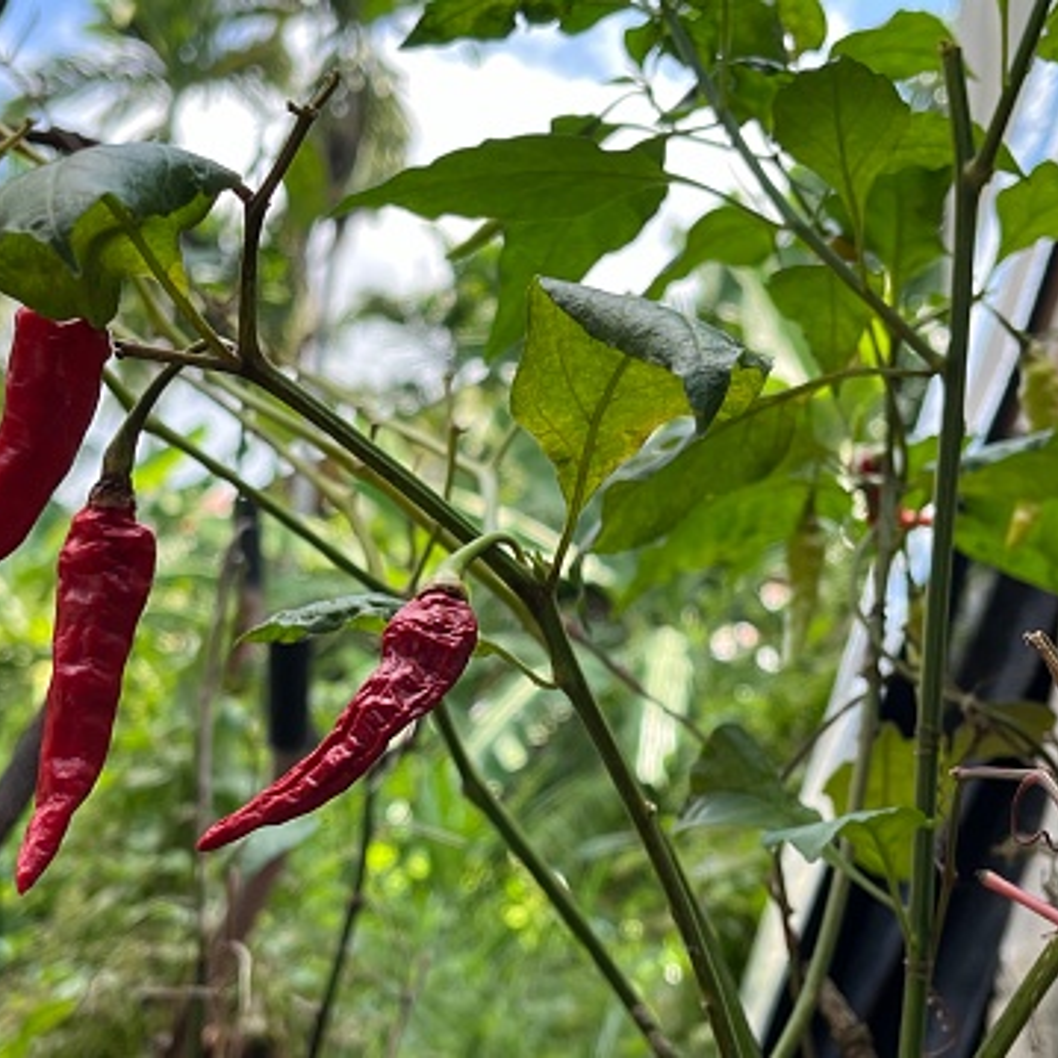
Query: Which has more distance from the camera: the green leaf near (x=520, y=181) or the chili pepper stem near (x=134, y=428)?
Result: The green leaf.
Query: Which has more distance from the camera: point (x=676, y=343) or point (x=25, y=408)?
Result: Point (x=25, y=408).
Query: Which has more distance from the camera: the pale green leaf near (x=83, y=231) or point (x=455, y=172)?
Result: Point (x=455, y=172).
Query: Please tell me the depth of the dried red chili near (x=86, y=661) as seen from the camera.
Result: 0.363 m.
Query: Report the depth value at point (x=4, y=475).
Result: 0.371 m.
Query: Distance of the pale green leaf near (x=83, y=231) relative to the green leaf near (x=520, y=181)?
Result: 0.111 m.
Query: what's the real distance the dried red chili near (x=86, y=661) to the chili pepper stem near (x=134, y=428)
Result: 0.037 m.
